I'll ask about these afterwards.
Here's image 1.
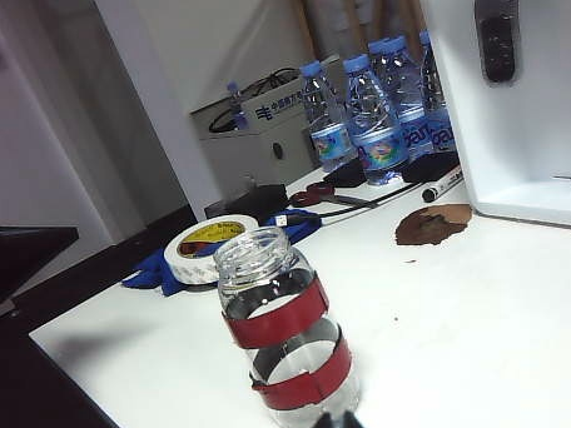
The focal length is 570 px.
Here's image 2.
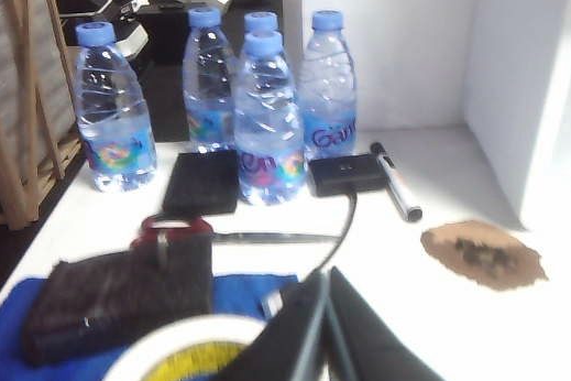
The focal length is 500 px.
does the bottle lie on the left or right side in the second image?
left

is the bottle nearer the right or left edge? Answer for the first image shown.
right

